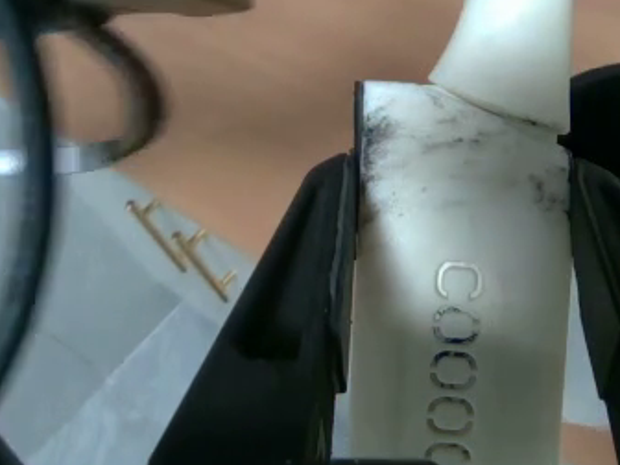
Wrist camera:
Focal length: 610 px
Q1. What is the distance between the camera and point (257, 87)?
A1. Looks like 73.0 cm.

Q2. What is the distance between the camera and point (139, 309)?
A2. Looks like 137.1 cm.

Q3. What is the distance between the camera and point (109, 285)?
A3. Looks like 128.7 cm.

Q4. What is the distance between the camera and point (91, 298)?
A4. Looks like 127.0 cm.

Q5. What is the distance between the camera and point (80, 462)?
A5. Looks like 142.4 cm.

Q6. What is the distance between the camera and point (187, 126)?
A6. Looks like 71.8 cm.

